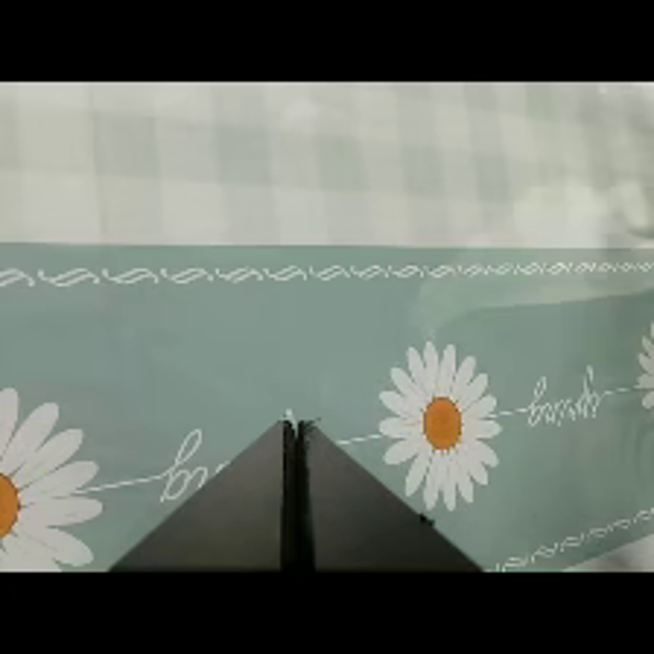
1. please estimate depth for the spot at pixel [331, 235]
Answer in inches. Round it.
Roughly 19 inches
2. Not the pixel distance, the real one: how far is the spot at pixel [188, 401] from the spot at pixel [331, 235], in inches? Round it.
Roughly 6 inches
3. Work out how much farther the spot at pixel [503, 308] lies from the camera than the spot at pixel [188, 401] does. Answer in inches. Round it.
Roughly 6 inches
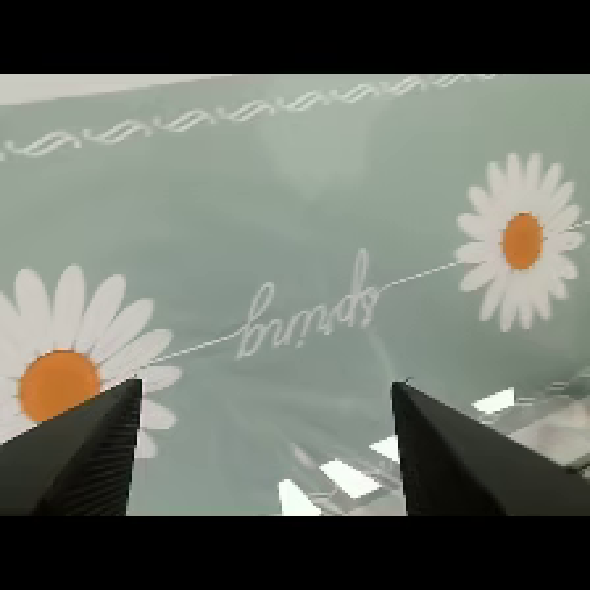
4. please estimate depth for the spot at pixel [285, 275]
Answer in inches. Round it.
Roughly 14 inches
5. Not the pixel distance, the real one: how far is the spot at pixel [19, 262] from the spot at pixel [262, 193], in inches? Round it.
Roughly 5 inches
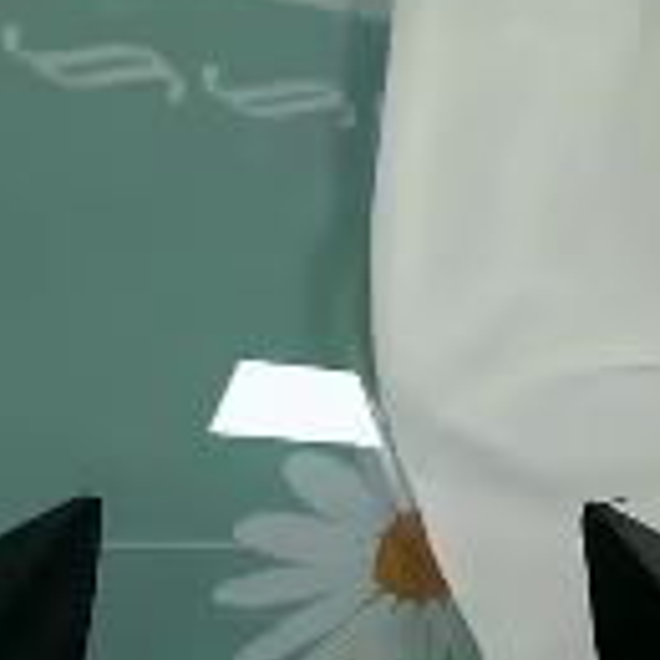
6. please estimate depth for the spot at pixel [606, 454]
Answer in inches. Round it.
Roughly 13 inches
7. Not the pixel distance, the real one: how far is the spot at pixel [479, 246] from the spot at pixel [413, 489], in inches? Round it.
Roughly 3 inches
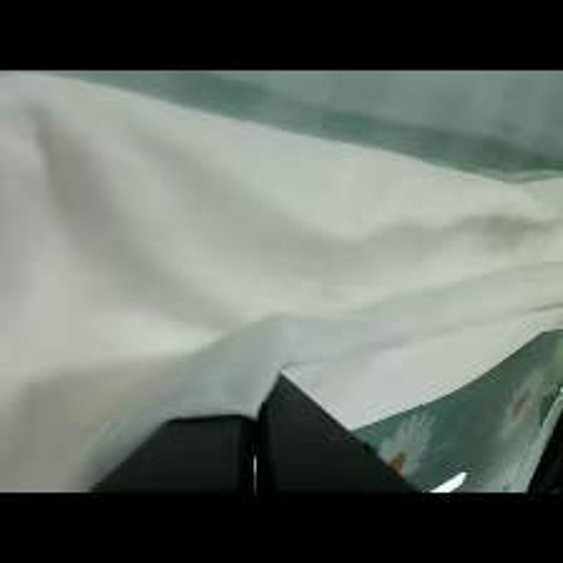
8. please estimate depth for the spot at pixel [353, 94]
Answer in inches. Round it.
Roughly 11 inches
9. Not the pixel distance, the real one: how far is the spot at pixel [245, 86] from the spot at pixel [516, 169], in inches? Round it.
Roughly 11 inches
